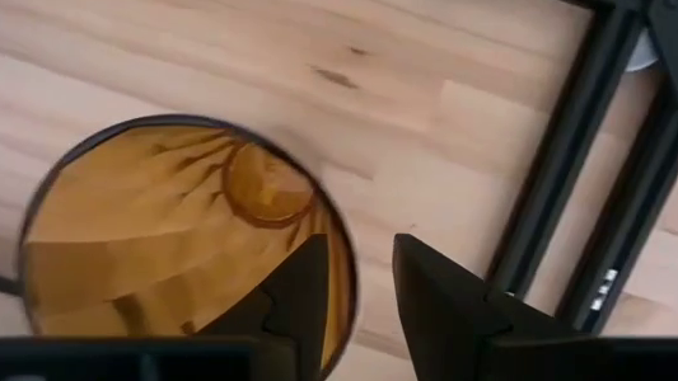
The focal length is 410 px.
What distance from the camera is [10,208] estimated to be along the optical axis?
26.5 centimetres

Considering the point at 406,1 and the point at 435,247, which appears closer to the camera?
the point at 406,1

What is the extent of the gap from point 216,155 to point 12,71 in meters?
0.138

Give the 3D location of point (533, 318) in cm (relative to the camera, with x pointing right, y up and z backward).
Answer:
(3.1, -2.0, -6.6)

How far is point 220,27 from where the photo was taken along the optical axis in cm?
24.6

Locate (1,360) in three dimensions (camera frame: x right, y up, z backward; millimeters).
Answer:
(-29, -15, -35)

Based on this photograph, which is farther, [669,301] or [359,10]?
[669,301]

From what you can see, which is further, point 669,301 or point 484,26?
point 669,301

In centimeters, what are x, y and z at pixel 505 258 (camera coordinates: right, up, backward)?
(10.6, -4.3, -26.7)

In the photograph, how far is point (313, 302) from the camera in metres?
0.072

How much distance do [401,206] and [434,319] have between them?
0.629 feet

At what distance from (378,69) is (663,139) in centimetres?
17.5

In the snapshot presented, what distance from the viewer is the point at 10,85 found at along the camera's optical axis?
250 mm

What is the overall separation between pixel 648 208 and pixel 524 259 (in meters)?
0.079

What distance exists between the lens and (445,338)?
7.4cm

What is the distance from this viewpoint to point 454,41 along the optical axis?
250mm

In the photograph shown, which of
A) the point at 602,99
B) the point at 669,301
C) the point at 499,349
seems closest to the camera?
the point at 499,349

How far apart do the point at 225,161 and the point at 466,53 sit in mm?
163

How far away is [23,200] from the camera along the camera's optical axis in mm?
264

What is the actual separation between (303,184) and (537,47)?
0.167 meters

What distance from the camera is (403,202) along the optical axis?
10.57 inches

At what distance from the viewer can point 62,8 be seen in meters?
0.242

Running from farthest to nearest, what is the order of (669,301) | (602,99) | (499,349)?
(669,301)
(602,99)
(499,349)
